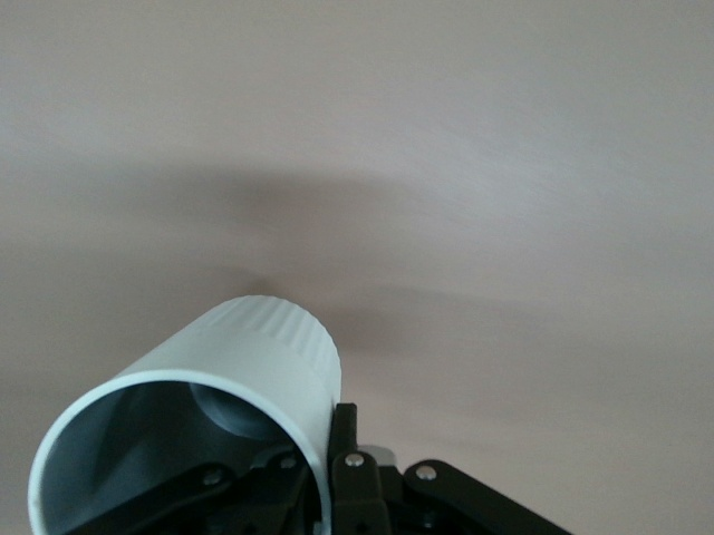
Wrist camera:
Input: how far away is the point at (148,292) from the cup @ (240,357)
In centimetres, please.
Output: 16.7
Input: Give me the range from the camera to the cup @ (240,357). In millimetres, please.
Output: 130
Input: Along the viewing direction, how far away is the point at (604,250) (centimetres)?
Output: 25.1
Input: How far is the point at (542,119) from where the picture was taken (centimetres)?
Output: 23.7
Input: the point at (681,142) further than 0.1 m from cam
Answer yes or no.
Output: Yes.
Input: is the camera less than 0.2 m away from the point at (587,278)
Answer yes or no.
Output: No.
